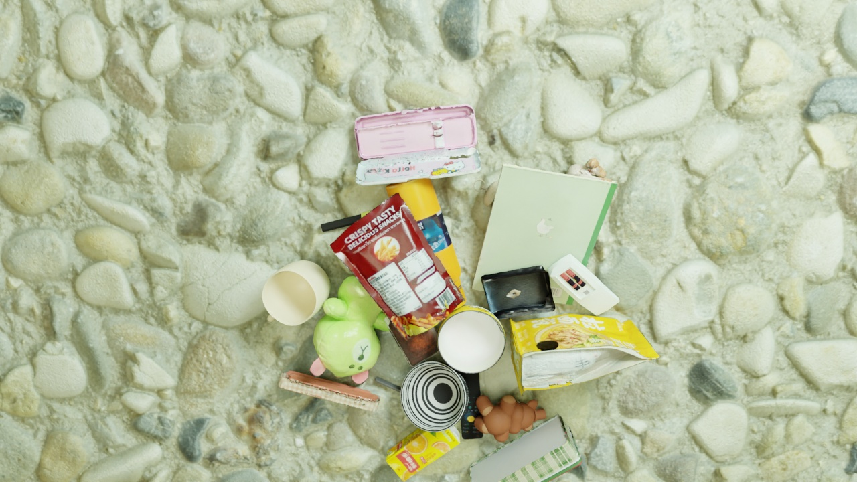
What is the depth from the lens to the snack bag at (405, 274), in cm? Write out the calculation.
Opposite edges: (361, 217), (439, 323)
True size across the view: about 20.9 cm
Size in pixels = sqrt((439 - 361)^2 + (323 - 217)^2) = 132 px
Focal length: about 610 px
Depth = focal length * true size / size in pixels = 610 * 20.9 / 132 = 96.6 cm
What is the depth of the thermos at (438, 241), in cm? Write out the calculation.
Opposite edges: (386, 186), (464, 299)
True size across the view: about 23.3 cm
Size in pixels = sqrt((464 - 386)^2 + (299 - 186)^2) = 137 px
Depth = focal length * true size / size in pixels = 610 * 23.3 / 137 = 103.7 cm
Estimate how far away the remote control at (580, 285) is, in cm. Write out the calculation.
Opposite edges: (556, 261), (609, 309)
True size across the view: about 12.1 cm
Size in pixels = sqrt((609 - 556)^2 + (309 - 261)^2) = 72 px
Depth = focal length * true size / size in pixels = 610 * 12.1 / 72 = 102.5 cm
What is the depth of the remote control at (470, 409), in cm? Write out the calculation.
Opposite edges: (468, 373), (472, 439)
True size across the view: about 12.2 cm
Size in pixels = sqrt((472 - 468)^2 + (439 - 373)^2) = 66 px
Depth = focal length * true size / size in pixels = 610 * 12.2 / 66 = 112.8 cm
